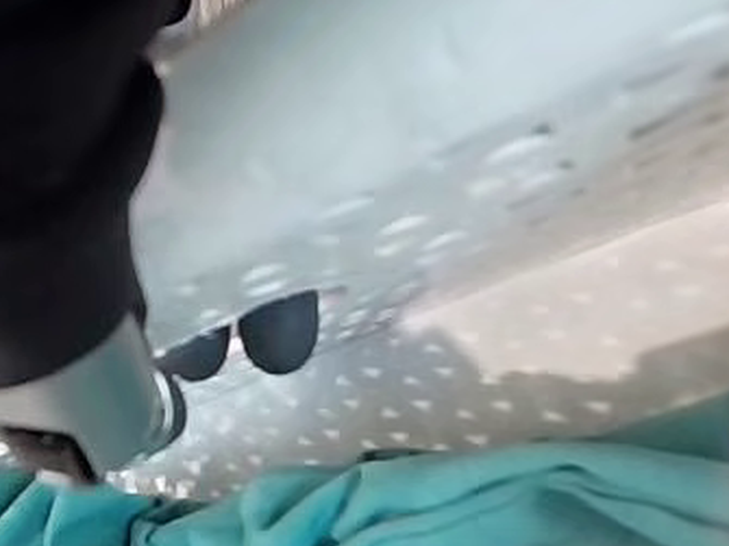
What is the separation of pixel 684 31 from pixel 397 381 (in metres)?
0.17

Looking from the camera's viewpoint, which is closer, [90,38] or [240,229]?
[90,38]

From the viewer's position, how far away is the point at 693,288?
195 millimetres

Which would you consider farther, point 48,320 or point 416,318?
point 416,318

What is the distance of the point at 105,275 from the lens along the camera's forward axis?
0.222 feet

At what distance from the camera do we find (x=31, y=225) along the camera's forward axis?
5.7cm

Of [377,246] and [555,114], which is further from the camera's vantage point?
[377,246]

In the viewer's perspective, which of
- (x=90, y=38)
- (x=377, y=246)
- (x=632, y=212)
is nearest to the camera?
(x=90, y=38)

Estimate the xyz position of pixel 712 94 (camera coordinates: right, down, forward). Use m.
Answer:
(0.045, -0.024, 0.095)

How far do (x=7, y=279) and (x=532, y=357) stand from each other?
0.17m

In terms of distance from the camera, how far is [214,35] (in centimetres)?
7.0

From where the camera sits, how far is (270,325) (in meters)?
0.12

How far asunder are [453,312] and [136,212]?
14.9 centimetres

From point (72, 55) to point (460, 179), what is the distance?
0.06m

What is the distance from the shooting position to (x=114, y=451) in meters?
0.09

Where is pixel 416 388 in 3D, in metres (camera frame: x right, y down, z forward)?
(0.016, 0.037, 0.221)

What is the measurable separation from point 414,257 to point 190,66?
0.07 metres

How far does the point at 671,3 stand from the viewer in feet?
0.22

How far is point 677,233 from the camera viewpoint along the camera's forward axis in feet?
0.64

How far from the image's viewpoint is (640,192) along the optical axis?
14.7cm

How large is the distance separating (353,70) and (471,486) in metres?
0.14

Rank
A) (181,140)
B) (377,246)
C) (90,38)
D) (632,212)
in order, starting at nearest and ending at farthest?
(90,38), (181,140), (377,246), (632,212)

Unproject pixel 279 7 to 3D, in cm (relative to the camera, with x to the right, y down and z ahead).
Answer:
(-0.9, -2.9, 6.9)
